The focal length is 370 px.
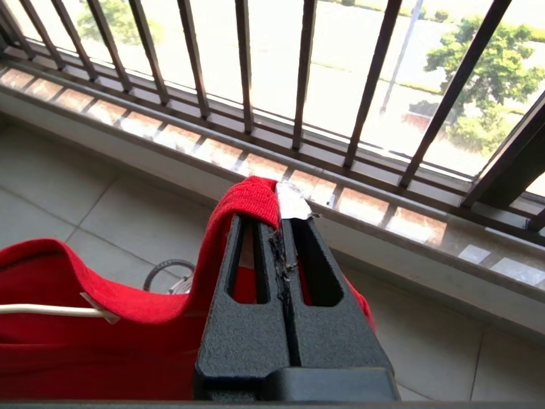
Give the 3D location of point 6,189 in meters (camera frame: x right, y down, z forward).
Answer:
(-0.964, -0.055, 1.251)

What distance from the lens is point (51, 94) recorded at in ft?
3.584

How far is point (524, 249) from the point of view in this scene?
814mm

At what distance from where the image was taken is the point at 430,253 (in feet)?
2.742

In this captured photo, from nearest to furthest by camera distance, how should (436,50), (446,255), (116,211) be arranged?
(436,50), (446,255), (116,211)

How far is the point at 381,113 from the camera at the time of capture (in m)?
0.779

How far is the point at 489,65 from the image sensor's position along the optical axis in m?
0.636

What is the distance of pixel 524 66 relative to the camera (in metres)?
0.623

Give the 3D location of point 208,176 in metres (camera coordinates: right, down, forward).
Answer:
(-0.177, -0.079, 1.010)

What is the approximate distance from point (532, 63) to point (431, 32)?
0.165m

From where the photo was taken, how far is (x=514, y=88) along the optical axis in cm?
66.0

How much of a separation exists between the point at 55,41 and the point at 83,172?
1.460 feet

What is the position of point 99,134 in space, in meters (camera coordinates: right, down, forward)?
(-0.547, -0.222, 1.119)

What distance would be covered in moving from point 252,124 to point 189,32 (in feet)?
0.832

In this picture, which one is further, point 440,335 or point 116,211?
point 116,211

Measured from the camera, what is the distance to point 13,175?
4.213 feet

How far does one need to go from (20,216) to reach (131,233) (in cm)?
42.1

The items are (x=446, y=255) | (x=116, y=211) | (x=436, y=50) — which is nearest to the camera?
(x=436, y=50)

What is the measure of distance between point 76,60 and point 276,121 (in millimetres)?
655

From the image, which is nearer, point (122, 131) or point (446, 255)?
point (446, 255)

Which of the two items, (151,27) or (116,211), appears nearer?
(151,27)

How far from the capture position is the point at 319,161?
2.912 ft

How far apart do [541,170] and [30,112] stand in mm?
1451
